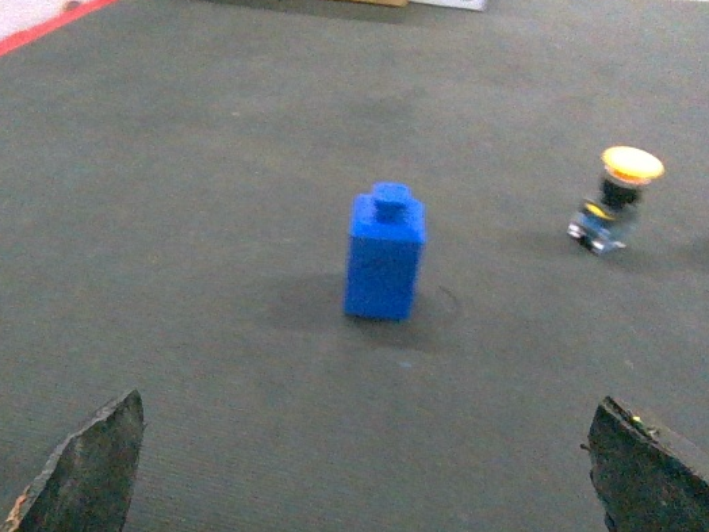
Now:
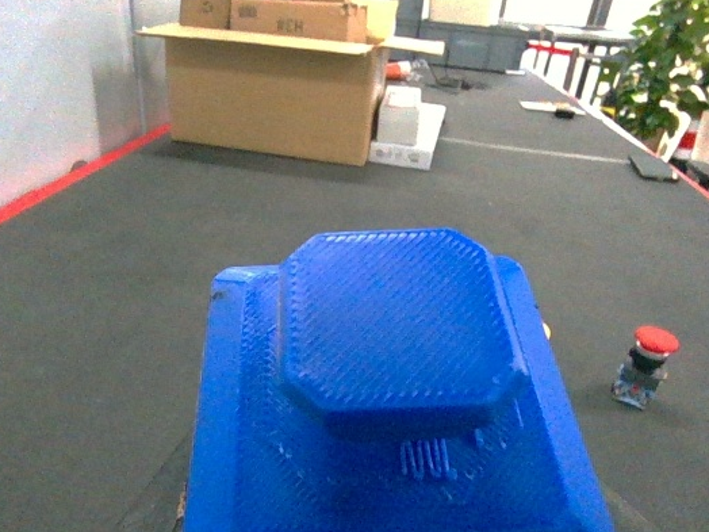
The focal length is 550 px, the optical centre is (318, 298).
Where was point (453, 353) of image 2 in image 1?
moved
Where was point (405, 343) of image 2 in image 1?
moved
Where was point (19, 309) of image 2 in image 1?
[3, 154]
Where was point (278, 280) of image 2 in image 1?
moved
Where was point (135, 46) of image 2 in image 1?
out of view
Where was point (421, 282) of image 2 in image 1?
moved
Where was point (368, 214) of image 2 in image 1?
[412, 56]
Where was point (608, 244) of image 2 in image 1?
[702, 88]
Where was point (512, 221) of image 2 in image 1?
[583, 63]
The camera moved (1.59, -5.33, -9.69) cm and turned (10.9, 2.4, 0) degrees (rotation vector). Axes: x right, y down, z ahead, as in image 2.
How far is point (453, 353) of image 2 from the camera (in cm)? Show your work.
In image 1: it moved, so can't triangulate
Estimated depth ≈ 6.3 cm
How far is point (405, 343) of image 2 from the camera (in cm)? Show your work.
In image 1: it moved, so can't triangulate
Estimated depth ≈ 6.5 cm
